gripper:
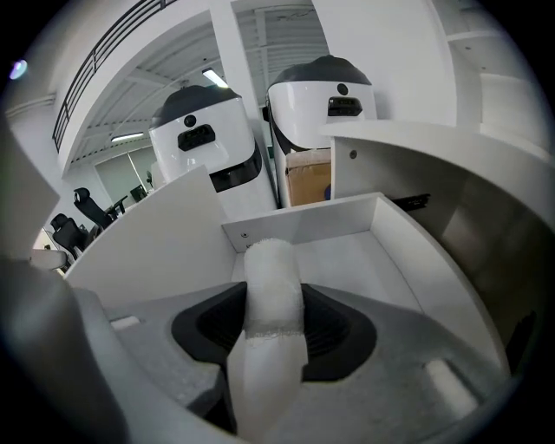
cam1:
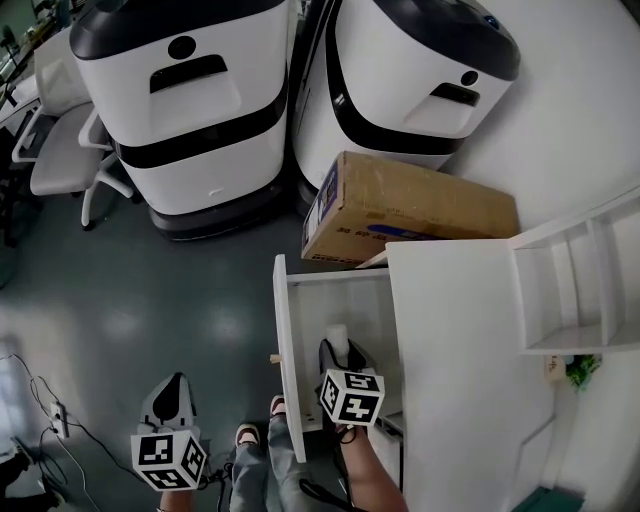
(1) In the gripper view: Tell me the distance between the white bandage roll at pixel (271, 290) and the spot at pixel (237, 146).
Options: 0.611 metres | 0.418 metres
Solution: 0.611 metres
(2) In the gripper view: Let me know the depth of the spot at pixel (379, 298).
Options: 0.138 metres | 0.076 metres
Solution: 0.138 metres
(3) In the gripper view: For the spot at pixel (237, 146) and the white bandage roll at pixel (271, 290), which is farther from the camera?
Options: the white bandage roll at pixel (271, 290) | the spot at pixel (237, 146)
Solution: the spot at pixel (237, 146)
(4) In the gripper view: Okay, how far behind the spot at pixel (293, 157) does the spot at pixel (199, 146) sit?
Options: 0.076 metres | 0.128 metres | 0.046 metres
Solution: 0.128 metres
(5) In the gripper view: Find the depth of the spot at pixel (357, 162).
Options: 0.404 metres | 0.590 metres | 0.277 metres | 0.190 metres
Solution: 0.190 metres
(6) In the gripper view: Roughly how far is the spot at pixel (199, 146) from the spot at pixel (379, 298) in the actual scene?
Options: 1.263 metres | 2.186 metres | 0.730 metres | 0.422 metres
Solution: 0.730 metres
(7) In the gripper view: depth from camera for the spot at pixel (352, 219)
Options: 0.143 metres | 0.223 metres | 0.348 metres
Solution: 0.223 metres
